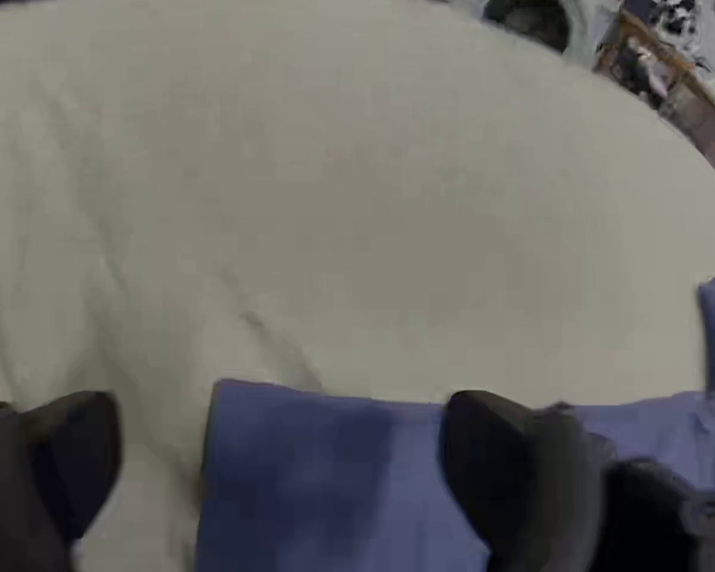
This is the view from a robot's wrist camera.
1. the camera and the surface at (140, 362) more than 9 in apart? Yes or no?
no
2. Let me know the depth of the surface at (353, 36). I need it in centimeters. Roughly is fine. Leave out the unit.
30
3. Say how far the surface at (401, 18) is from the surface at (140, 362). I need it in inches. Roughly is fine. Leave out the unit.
20
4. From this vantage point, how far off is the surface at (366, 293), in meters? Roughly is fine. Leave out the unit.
0.17
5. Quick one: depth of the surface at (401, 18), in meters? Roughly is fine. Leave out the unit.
0.37
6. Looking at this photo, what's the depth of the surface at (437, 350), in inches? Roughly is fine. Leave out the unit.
7
